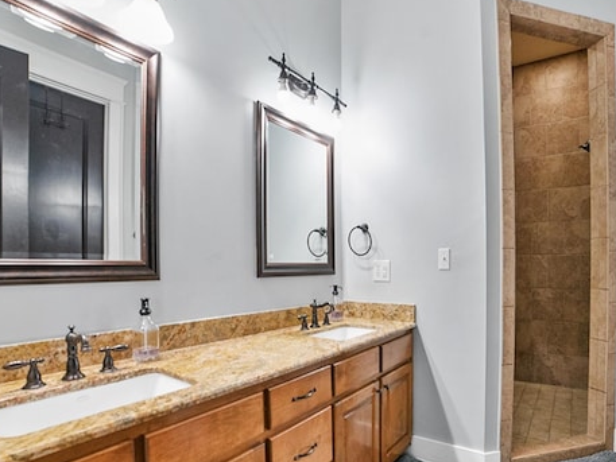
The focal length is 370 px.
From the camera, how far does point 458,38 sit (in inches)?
82.4

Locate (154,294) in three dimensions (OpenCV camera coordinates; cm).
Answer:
(-59, 25, 150)

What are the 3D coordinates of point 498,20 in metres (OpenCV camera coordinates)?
(1.07, -1.16, 2.05)

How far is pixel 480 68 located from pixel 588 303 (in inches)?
88.3

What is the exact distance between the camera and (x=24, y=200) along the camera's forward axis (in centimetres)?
125

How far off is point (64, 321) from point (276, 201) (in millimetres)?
1091

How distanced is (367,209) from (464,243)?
667mm

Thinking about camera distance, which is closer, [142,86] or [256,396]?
[256,396]

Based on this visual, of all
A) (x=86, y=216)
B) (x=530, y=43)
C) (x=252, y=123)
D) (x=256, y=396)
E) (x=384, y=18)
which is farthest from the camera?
(x=530, y=43)

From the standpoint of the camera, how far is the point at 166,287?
5.07 ft

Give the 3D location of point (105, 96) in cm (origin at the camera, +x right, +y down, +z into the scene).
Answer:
(-71, -47, 147)

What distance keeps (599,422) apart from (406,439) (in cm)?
121

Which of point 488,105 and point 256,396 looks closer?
point 256,396

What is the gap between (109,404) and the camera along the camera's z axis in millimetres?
1202

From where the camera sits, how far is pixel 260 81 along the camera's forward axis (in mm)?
2034

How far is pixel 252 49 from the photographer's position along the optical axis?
2.01 meters

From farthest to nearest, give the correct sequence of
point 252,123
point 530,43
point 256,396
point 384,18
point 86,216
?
point 530,43, point 384,18, point 252,123, point 86,216, point 256,396

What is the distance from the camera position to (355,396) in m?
1.58

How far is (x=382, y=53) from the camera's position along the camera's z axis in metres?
2.42

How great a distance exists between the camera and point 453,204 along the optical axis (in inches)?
80.3

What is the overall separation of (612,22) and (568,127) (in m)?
1.01

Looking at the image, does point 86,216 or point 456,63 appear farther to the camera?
point 456,63

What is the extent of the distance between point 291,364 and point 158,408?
0.48 m
